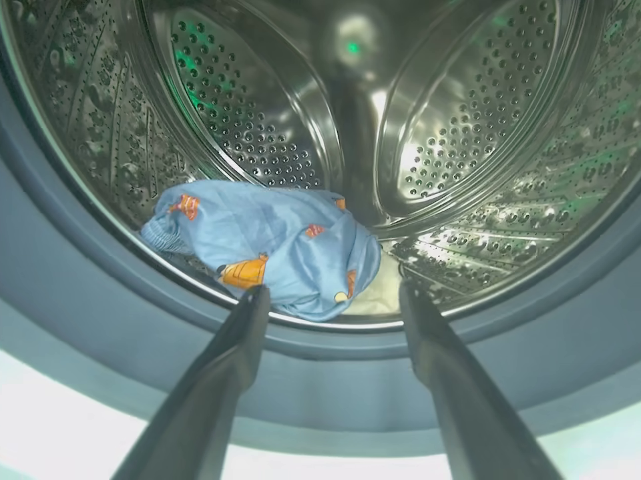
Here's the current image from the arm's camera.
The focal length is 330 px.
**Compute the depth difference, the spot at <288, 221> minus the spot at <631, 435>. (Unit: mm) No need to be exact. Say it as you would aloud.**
seventy-nine millimetres

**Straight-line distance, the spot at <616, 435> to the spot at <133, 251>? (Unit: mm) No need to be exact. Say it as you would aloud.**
two hundred fifty-one millimetres

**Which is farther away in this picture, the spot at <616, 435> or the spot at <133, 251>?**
the spot at <133, 251>

